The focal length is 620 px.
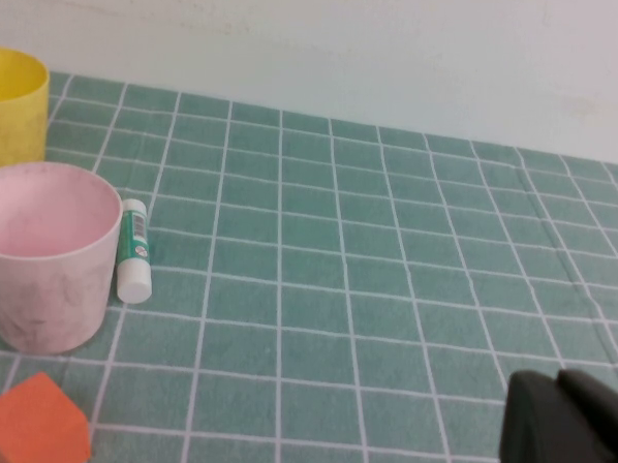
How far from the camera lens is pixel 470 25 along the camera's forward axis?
1.945 feet

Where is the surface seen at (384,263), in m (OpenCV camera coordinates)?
(0.059, 0.025, 0.486)

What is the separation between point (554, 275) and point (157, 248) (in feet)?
1.05

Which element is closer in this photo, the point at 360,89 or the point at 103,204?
the point at 103,204

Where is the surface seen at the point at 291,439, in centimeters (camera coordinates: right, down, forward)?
(-1.0, 11.6, 34.7)

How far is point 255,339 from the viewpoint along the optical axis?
39.7 cm

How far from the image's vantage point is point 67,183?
1.157ft

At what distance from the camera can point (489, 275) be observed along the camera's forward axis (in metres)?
0.50

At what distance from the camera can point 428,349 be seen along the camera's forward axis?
0.42 m

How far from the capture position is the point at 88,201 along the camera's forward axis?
1.165ft

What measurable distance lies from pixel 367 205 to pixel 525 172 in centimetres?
20.1

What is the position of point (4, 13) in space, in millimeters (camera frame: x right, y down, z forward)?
(-278, -199, 573)

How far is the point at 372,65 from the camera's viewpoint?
61.6cm

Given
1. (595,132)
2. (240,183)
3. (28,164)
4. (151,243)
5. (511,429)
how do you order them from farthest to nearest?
1. (595,132)
2. (240,183)
3. (151,243)
4. (28,164)
5. (511,429)

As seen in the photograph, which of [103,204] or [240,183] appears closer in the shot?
[103,204]

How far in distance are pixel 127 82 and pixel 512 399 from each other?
574 mm

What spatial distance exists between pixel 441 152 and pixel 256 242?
0.26 metres

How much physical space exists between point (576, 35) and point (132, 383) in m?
0.51

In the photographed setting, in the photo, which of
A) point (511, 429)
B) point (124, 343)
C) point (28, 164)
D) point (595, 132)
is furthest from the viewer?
point (595, 132)

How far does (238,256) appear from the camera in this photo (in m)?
0.45

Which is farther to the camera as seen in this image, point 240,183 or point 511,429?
point 240,183

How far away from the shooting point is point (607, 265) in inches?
21.62

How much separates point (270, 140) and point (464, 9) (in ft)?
0.70
